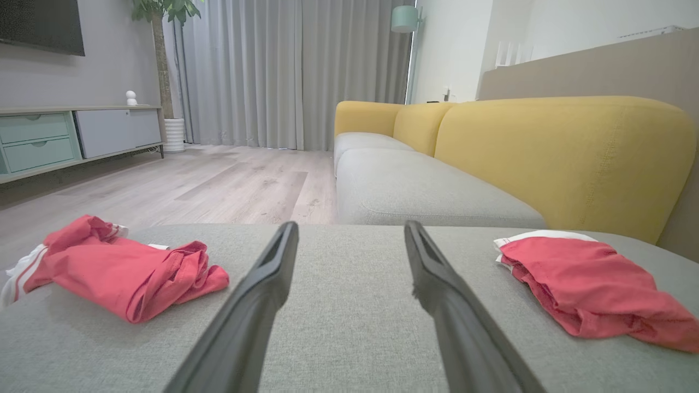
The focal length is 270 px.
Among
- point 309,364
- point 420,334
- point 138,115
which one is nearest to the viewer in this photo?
point 309,364

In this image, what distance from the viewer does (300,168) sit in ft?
8.353

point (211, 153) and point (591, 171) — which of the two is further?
point (211, 153)

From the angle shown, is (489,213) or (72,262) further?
(489,213)

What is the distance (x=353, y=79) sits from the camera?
3466mm

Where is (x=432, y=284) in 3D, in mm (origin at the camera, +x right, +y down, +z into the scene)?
(25, 23, 80)

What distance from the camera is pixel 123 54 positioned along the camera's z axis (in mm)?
2397

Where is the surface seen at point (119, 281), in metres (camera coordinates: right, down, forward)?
(-0.217, 0.069, 0.243)

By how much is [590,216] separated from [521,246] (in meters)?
0.545

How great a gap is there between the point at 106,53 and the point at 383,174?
2840mm

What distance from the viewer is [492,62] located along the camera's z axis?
68.29 inches

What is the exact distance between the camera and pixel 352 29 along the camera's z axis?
327.5cm

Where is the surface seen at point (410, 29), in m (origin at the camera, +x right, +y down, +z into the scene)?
(0.679, -1.984, 2.910)

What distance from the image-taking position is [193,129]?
351.0 cm

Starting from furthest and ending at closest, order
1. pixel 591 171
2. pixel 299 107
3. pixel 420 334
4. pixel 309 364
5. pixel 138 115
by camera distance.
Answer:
pixel 299 107
pixel 138 115
pixel 591 171
pixel 420 334
pixel 309 364

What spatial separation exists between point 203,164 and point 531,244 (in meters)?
2.734

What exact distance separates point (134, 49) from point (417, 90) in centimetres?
296.9

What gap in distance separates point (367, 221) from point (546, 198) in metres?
0.562

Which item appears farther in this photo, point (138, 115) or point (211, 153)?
point (211, 153)

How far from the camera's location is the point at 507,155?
0.996m

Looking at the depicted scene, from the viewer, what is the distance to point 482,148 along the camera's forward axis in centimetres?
117.4

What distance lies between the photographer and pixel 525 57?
1682 mm

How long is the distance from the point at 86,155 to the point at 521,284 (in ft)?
8.069
